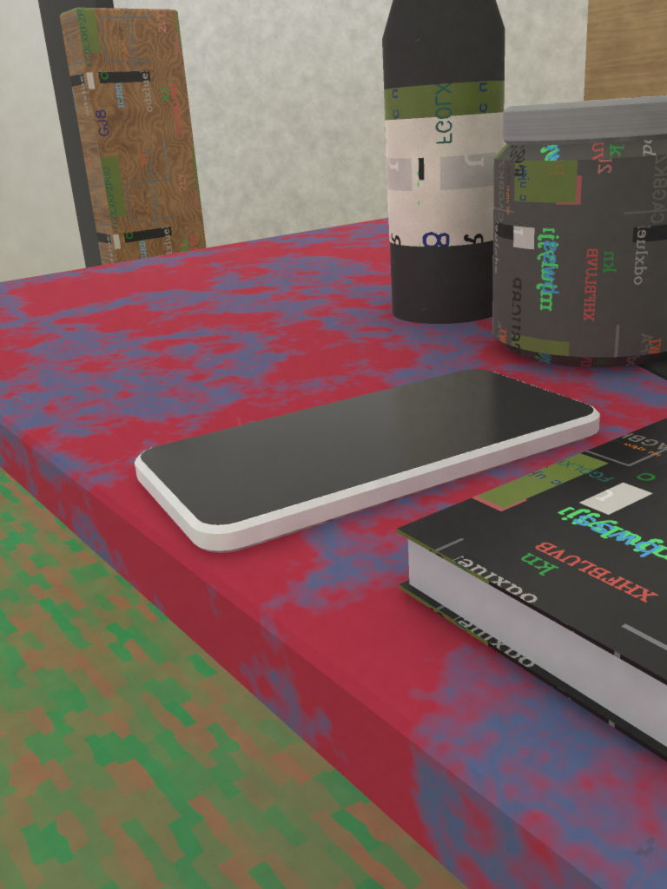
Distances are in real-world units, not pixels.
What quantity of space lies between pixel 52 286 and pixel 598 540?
0.529m

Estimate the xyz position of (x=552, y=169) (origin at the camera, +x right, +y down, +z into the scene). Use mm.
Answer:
(84, -105, 308)

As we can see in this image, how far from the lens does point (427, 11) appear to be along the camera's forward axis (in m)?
0.372

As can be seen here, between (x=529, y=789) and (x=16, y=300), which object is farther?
(x=16, y=300)

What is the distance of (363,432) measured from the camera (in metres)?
0.263

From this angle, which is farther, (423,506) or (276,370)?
(276,370)

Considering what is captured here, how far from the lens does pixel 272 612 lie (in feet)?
0.608

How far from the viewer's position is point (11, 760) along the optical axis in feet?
3.639

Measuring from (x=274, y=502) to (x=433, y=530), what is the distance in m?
0.055

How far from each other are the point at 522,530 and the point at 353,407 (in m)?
0.118

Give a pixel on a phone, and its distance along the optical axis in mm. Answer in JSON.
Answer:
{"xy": [353, 455], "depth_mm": 246}

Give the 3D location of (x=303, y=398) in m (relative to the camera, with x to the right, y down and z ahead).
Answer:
(-0.012, -0.019, 0.326)

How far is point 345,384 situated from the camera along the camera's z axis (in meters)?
0.339

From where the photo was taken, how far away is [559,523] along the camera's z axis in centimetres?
18.0

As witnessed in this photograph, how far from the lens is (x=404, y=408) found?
0.926 feet

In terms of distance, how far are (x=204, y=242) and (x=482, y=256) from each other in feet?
4.515

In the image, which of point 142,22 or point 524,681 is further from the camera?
point 142,22

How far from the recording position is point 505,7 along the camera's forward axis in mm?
3410
